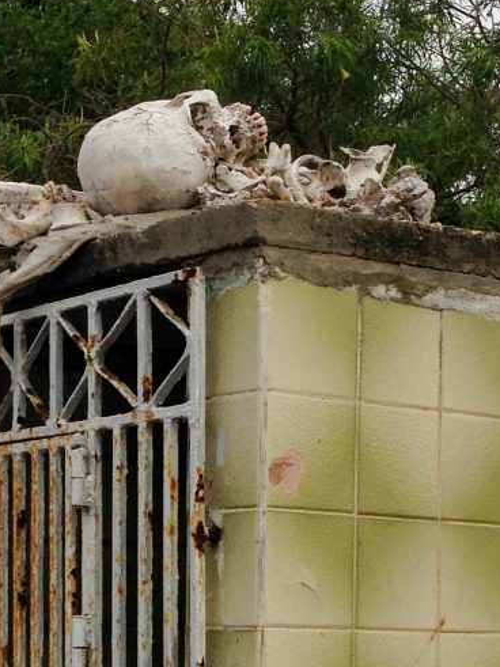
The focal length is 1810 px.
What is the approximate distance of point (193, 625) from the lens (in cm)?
356

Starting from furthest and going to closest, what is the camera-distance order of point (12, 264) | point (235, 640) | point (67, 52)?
point (67, 52), point (12, 264), point (235, 640)

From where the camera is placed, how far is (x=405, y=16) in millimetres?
12573

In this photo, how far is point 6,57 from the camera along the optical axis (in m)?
20.3

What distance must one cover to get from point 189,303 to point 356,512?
0.54 m

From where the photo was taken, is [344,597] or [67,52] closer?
[344,597]

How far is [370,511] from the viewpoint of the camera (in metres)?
3.68

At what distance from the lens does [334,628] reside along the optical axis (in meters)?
3.58

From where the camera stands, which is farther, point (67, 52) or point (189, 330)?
point (67, 52)

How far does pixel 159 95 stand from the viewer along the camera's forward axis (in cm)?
1453

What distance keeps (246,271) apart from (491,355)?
24.9 inches

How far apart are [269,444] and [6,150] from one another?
10.5 metres

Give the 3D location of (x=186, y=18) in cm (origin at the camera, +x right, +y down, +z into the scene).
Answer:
(-49, -241, 1405)

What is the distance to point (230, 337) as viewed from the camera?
362cm

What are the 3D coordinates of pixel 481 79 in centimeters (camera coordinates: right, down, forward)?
(156, -171, 1244)

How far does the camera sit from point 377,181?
4.01m

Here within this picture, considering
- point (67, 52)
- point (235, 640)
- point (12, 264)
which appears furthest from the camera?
point (67, 52)

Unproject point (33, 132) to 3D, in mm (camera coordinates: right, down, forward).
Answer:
(-1654, -1531, 13908)

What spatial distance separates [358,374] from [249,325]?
0.27 m

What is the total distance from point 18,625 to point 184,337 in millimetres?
743

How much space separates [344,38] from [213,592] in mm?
8549

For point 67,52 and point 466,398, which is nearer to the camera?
point 466,398

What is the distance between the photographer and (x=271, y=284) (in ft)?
11.8
